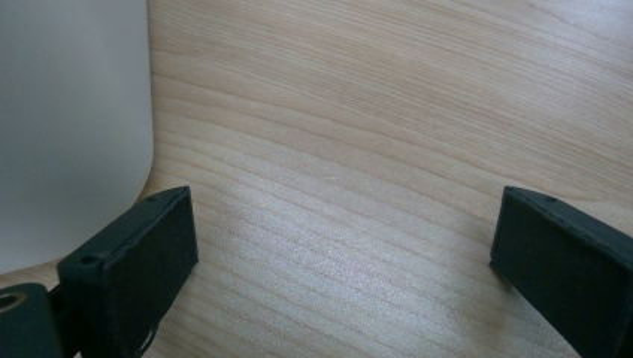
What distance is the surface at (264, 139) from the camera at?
about 11.8 centimetres
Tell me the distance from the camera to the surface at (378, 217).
about 10.4 centimetres
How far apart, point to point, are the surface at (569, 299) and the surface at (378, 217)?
about 5.2 centimetres
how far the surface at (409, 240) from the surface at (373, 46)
about 8.6 centimetres
